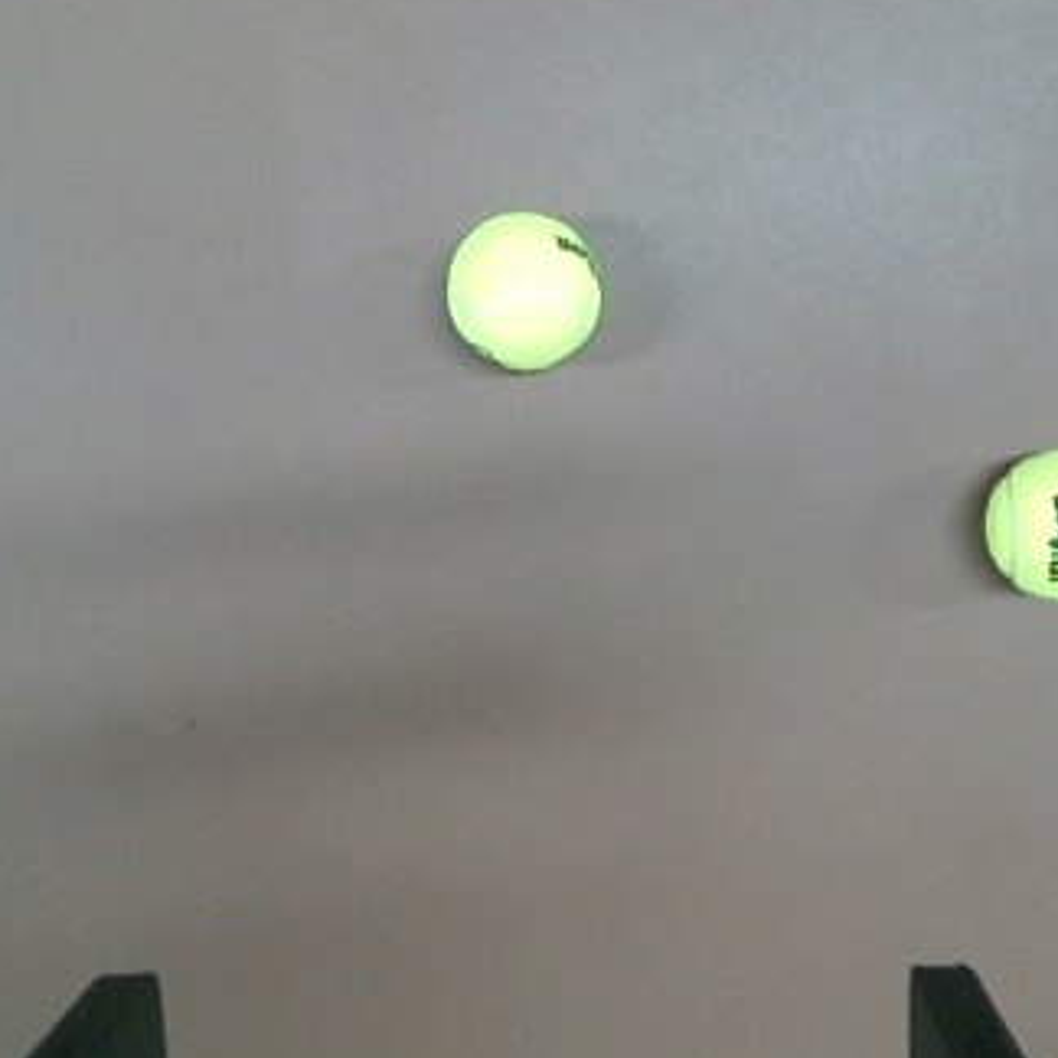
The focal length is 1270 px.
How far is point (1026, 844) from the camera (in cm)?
64.1
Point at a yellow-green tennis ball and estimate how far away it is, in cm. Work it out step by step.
Position in the image: (524, 279)
Edges: (524, 213), (524, 370)
Apparent span = 370 − 213 = 157 px
Actual span ≈ 6.7 cm
Distance = focal length × actual span / apparent span = 1270 × 6.7 / 157 = 54.2 cm
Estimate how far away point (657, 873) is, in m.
0.648
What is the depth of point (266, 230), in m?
0.588
